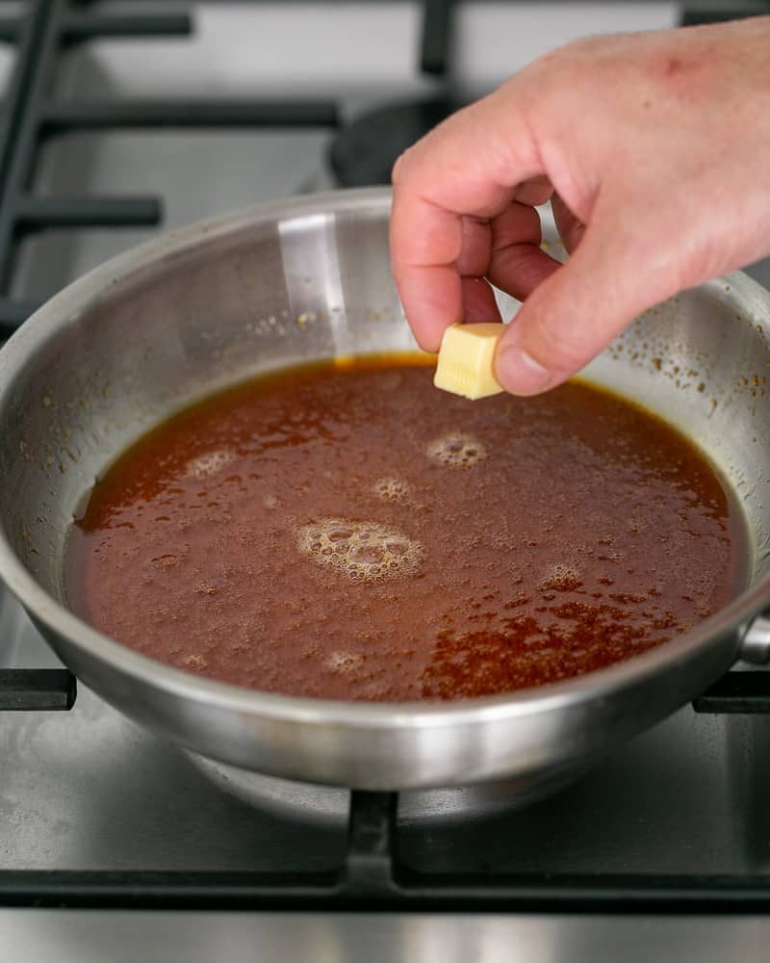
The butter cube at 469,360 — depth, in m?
The butter cube at 469,360 sits about 0.540 metres away.
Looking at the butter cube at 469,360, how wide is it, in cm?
Looks like 2.0 centimetres.
